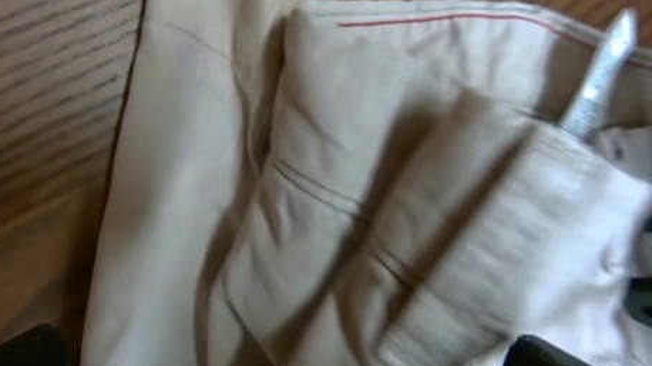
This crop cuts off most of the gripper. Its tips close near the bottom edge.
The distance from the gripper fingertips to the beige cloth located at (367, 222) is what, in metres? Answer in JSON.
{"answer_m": 0.077}
